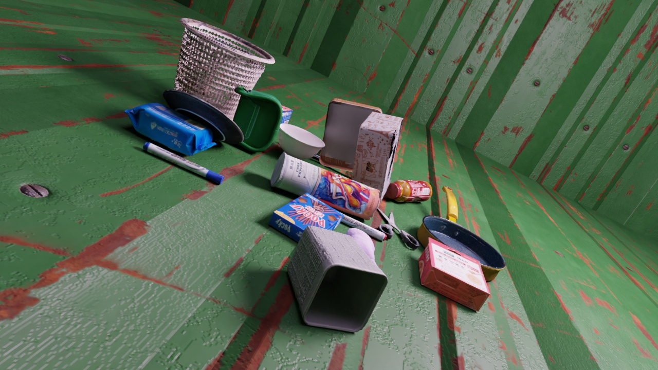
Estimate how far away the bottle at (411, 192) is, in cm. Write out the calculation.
Edge pixels: (386, 191), (432, 191)
True span ≈ 11.8 cm
Span in the image = 432 - 386 = 46 px
Focal length ≈ 470 px
Distance from the camera = focal length × true span / span in the image = 470 × 11.8 / 46 = 120.6 cm
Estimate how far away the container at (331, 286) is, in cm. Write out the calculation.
Edge pixels: (337, 232), (337, 330)
True span ≈ 13.0 cm
Span in the image = 330 - 232 = 98 px
Distance from the camera = focal length × true span / span in the image = 470 × 13.0 / 98 = 62.3 cm
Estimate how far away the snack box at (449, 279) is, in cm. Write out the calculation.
Edge pixels: (418, 259), (490, 294)
True span ≈ 14.7 cm
Span in the image = √((490 - 418)² + (294 - 259)²) = 80 px
Distance from the camera = focal length × true span / span in the image = 470 × 14.7 / 80 = 86.4 cm
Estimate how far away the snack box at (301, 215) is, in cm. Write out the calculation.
Edge pixels: (268, 224), (342, 214)
True span ≈ 13.1 cm
Span in the image = √((342 - 268)² + (224 - 214)²) = 75 px
Distance from the camera = focal length × true span / span in the image = 470 × 13.1 / 75 = 82.1 cm
